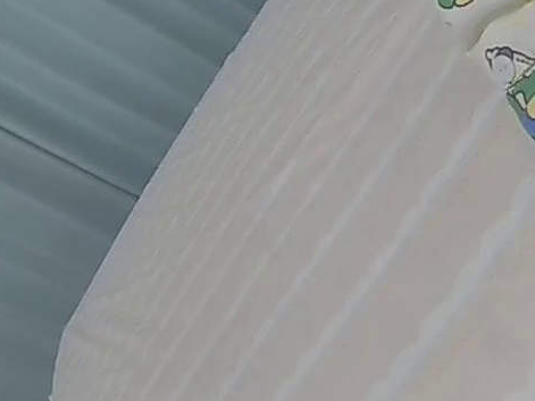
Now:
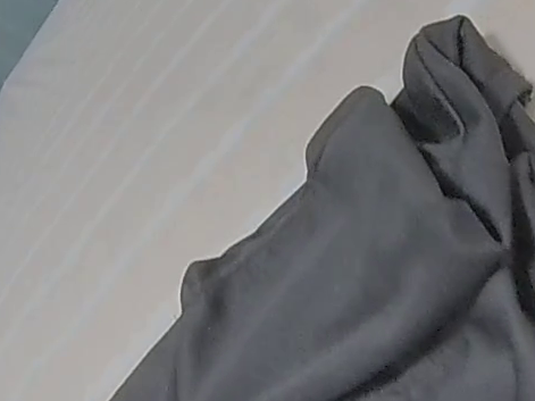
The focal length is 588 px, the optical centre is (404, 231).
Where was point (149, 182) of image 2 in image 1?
out of view
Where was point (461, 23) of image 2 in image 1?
out of view
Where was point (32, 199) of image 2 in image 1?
out of view
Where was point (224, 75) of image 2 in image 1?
out of view
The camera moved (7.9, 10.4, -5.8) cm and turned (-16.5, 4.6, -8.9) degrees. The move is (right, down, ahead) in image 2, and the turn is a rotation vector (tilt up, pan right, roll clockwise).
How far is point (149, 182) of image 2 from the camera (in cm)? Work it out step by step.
Match in image 1: out of view, so can't triangulate
Depth ≈ 38.9 cm
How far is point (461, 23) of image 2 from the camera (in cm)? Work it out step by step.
Match in image 1: out of view, so can't triangulate
Depth ≈ 21.4 cm
